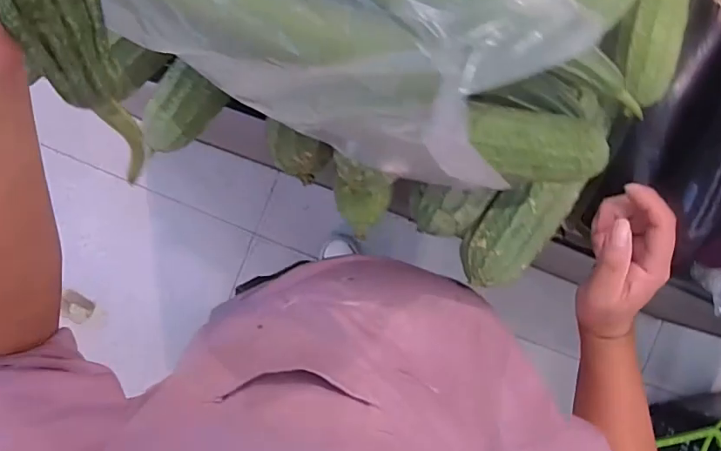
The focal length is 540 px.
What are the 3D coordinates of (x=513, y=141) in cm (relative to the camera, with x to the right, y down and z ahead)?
(8.8, -4.6, 29.3)

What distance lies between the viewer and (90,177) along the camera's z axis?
127.4cm

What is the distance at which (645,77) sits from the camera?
1.089 ft

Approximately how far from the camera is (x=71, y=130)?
1.244 meters

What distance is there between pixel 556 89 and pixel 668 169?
16.4 cm

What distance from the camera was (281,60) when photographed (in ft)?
0.812

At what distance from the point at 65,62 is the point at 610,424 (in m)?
0.446

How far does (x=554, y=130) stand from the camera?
0.291 meters

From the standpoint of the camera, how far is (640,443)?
391 mm

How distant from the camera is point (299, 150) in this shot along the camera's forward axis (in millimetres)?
381

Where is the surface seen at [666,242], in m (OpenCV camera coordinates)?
(0.221, 0.014, 0.339)

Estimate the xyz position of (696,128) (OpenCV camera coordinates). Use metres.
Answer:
(0.282, -0.075, 0.375)

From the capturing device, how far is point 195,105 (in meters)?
0.374

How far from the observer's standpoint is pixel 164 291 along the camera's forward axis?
1.343 meters
